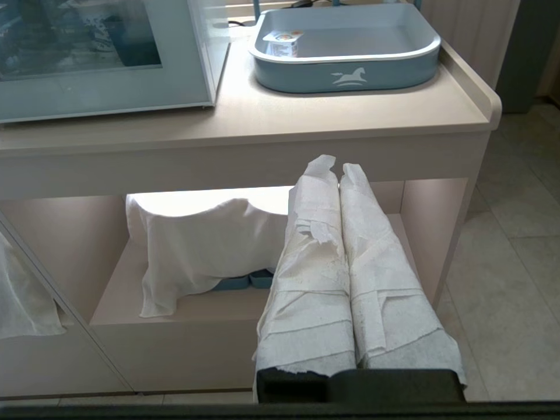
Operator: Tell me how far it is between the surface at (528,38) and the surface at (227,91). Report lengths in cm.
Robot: Approx. 206.6 centimeters.
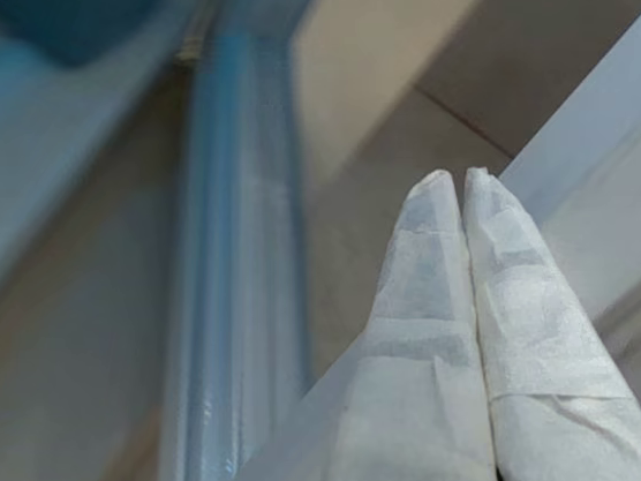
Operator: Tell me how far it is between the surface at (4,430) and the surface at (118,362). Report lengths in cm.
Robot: Approx. 5.8 centimeters.
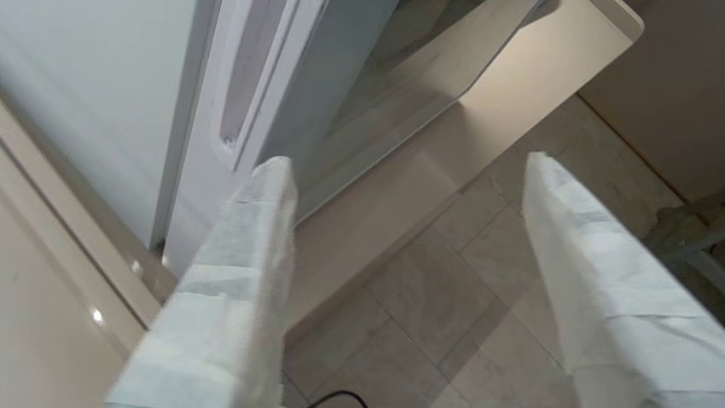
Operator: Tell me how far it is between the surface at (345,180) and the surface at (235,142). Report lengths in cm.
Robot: Approx. 21.3 centimeters.
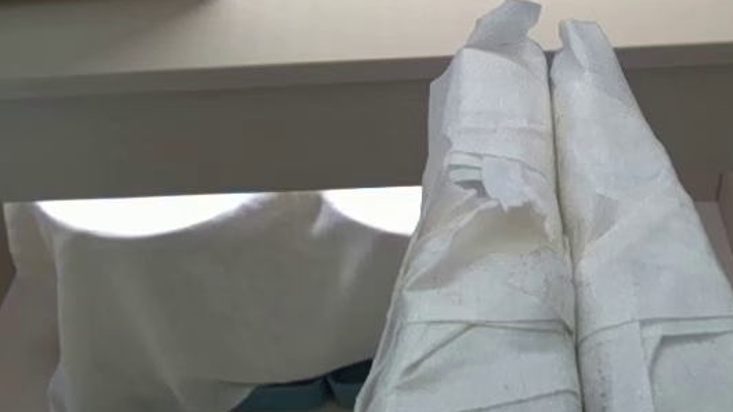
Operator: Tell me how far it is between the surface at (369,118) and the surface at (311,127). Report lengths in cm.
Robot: Approx. 3.3 centimeters.
